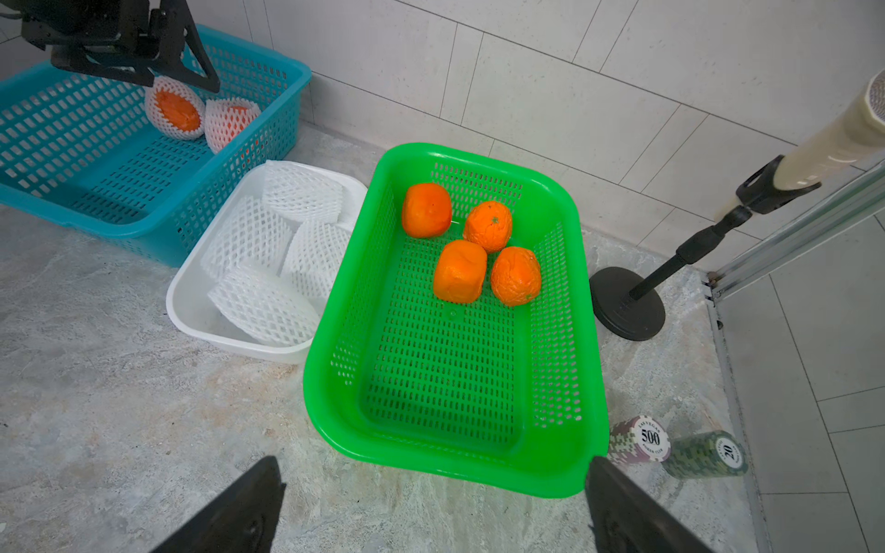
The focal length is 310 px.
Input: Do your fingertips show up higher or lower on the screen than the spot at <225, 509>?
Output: Higher.
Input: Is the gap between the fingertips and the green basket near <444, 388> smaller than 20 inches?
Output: Yes.
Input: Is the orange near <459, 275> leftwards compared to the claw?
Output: No.
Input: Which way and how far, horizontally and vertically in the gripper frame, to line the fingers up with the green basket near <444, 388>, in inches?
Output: 0.6 inches right; 6.6 inches down.
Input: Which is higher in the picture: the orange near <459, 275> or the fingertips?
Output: The orange near <459, 275>.
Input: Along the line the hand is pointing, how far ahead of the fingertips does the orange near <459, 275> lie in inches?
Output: 11.2 inches.
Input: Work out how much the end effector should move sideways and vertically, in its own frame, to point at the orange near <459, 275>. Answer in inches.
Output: 1.3 inches right; 2.5 inches down.
